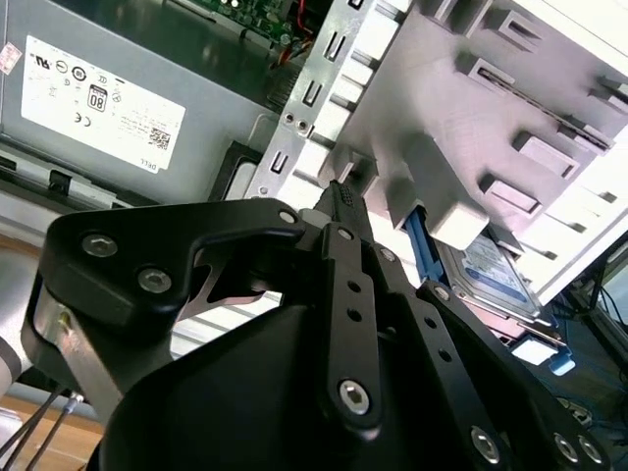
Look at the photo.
Prompt: How far is the point at x=382, y=116 from where the picture was taken? No need to be exact.
Response: ~34 cm

Prompt: How far is the disk at pixel x=496, y=274 from where the picture was taken? No need to be exact.
Response: ~31 cm

Prompt: How far is the point at x=313, y=43 from where the picture was taken? No need to be exact.
Response: ~18 cm

Prompt: How far is the point at x=468, y=446 from where the picture was taken? No need to be exact.
Response: ~6 cm

Prompt: How far is the point at x=275, y=258 from where the picture was taken? No need to be exact.
Response: ~11 cm

Prompt: How far is the point at x=147, y=265 from where the picture was taken? No need to be exact.
Response: ~8 cm

Prompt: From where this photo was taken, how far away is the point at x=208, y=258? No need to be exact.
Response: ~10 cm

